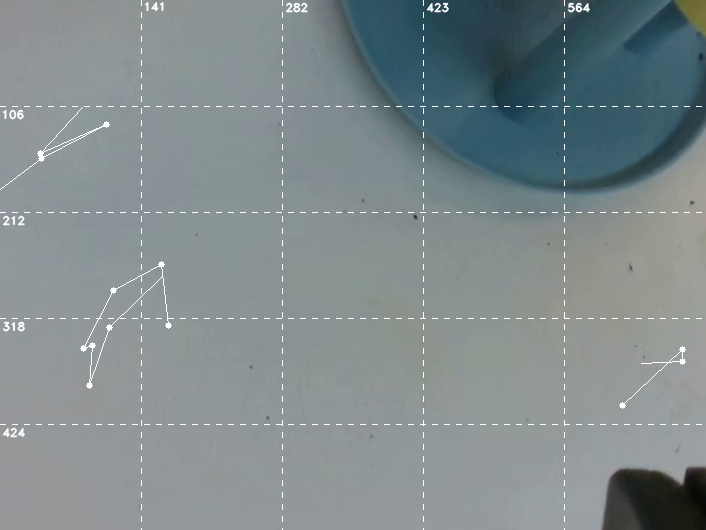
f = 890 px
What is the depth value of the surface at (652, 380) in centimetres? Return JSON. {"value_cm": 39.2}
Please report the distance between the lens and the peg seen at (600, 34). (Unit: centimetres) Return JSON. {"value_cm": 33.6}
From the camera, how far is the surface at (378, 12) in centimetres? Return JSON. {"value_cm": 38.6}
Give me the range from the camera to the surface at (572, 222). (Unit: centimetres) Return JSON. {"value_cm": 39.8}
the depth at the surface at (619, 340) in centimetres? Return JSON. {"value_cm": 39.2}
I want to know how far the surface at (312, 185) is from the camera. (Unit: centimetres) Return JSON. {"value_cm": 36.5}
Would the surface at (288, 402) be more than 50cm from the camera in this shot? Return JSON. {"value": false}
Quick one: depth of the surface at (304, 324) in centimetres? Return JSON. {"value_cm": 35.0}
